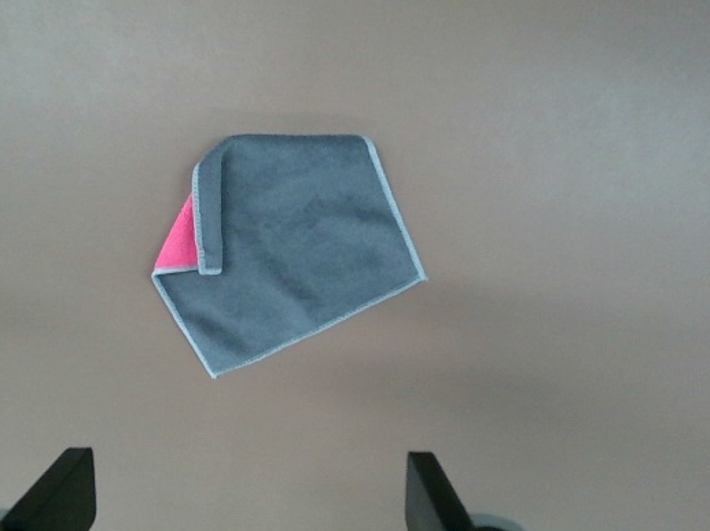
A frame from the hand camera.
the grey cloth seen at (x=304, y=243) fingertip range: 14 inches
